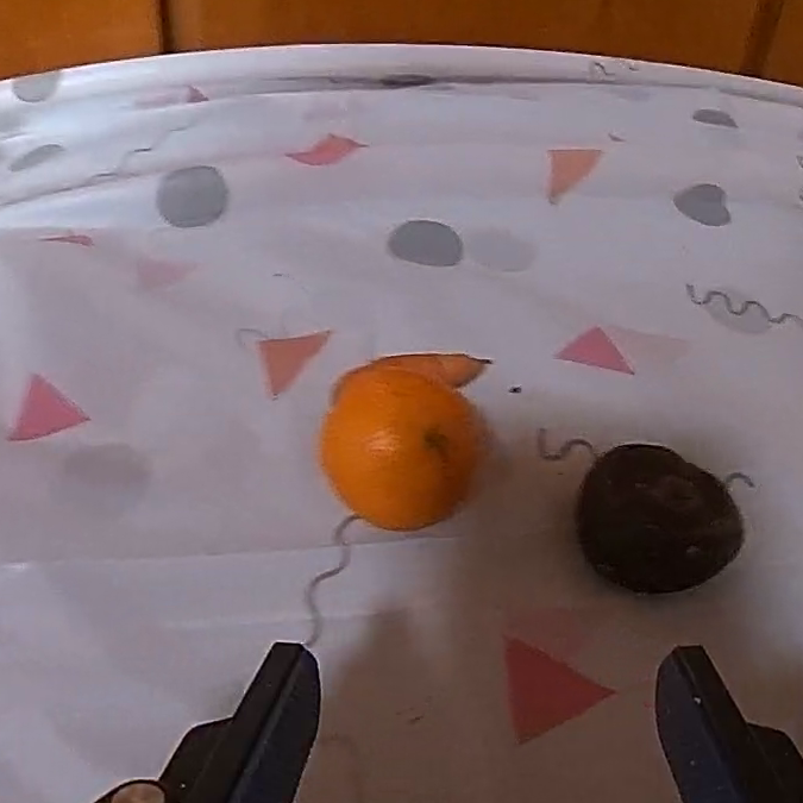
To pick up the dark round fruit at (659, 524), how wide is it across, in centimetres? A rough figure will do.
Around 4 cm, I'd say.
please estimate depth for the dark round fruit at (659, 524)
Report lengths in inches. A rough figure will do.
About 7 in from the camera.
